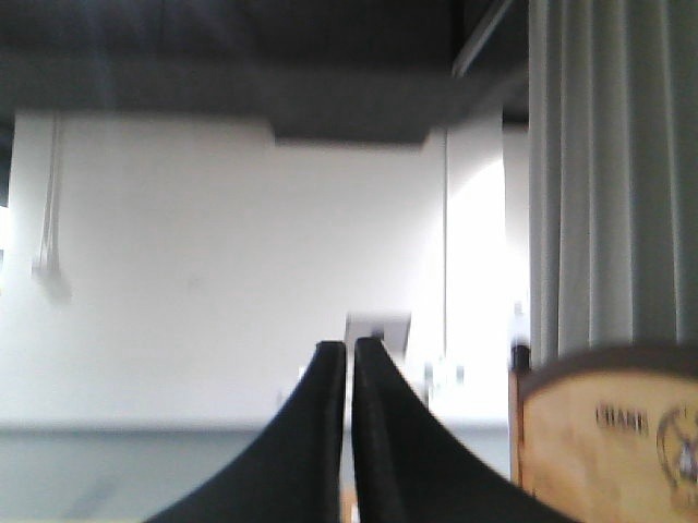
how far away is pixel (641, 110) from the camera in this shot
Give it in centimeters.
111.4
how far away is the wooden board @ (605, 435) from the camera in this shot
Give it in centimeters.
111.4
What is the depth value of pixel (510, 399)? Give it in centimeters.
157.1
Depth of the grey curtain @ (611, 175) from the viewer? Give it in centimeters.
118.4
Tell me how far into the scene pixel (616, 106) sits, measured from the camera. Give it in centimeters.
118.5
What's the distance to pixel (610, 445) from the camera position? Give it in centimeters.
109.9
How far is the grey curtain @ (611, 175) to the wooden board @ (605, 435)? Give it in centimeters.
54.5
